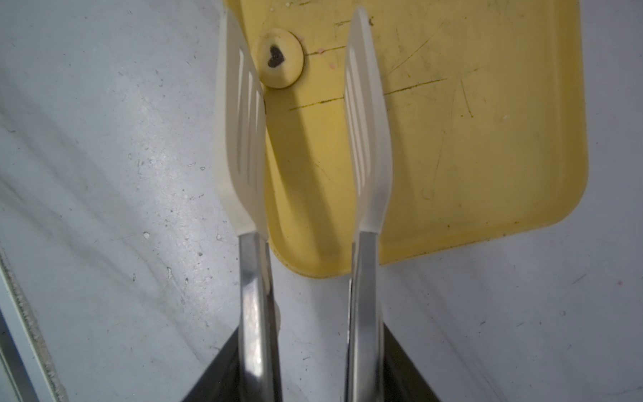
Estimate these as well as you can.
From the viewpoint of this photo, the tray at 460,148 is 6.6 inches away.
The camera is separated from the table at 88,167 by 5.3 inches.
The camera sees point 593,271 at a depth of 7.8 inches.
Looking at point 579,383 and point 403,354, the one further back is point 579,383.
